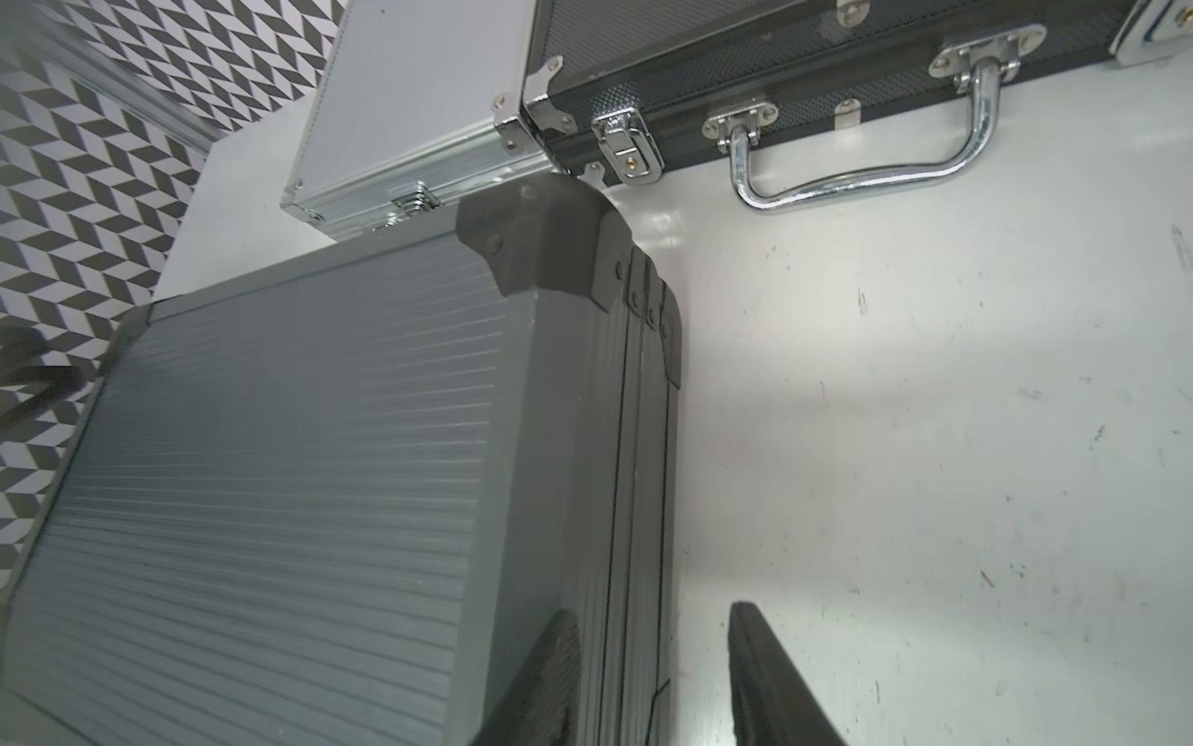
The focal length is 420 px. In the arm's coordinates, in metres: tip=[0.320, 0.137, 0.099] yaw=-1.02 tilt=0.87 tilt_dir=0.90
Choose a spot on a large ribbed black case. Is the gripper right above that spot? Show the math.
Large ribbed black case: pixel (291, 483)
Where the gripper would land: (689, 584)
Error right in the image ≈ -0.124 m
Error up in the image ≈ 0.034 m
Image right, in the arm's axes = (cos(yaw), sin(yaw)) = (cos(-1.02), sin(-1.02)) = (0.523, -0.852)
Image up, in the arm's axes = (-sin(yaw), cos(yaw)) = (0.852, 0.523)
Move = error right × image right + error up × image up = -0.124 × (0.523, -0.852) + 0.034 × (0.852, 0.523) = (-0.036, 0.123) m
Target = tip + move = (0.320, 0.137) + (-0.036, 0.123) = (0.284, 0.260) m
Length of the move = √((-0.036)² + 0.123²) = 0.128 m
Lined up (within 0.02 m)? 0.128 ≥ 0.02, so no
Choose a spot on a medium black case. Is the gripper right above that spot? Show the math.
Medium black case: pixel (775, 51)
Where the gripper would land: (689, 584)
Error right in the image ≈ 0.059 m
Error up in the image ≈ 0.194 m
Image right, in the arm's axes = (cos(yaw), sin(yaw)) = (cos(-1.02), sin(-1.02)) = (0.523, -0.852)
Image up, in the arm's axes = (-sin(yaw), cos(yaw)) = (0.852, 0.523)
Move = error right × image right + error up × image up = 0.059 × (0.523, -0.852) + 0.194 × (0.852, 0.523) = (0.196, 0.051) m
Target = tip + move = (0.320, 0.137) + (0.196, 0.051) = (0.516, 0.188) m
Length of the move = √(0.196² + 0.051²) = 0.203 m
Lined up (within 0.02 m)? 0.203 ≥ 0.02, so no
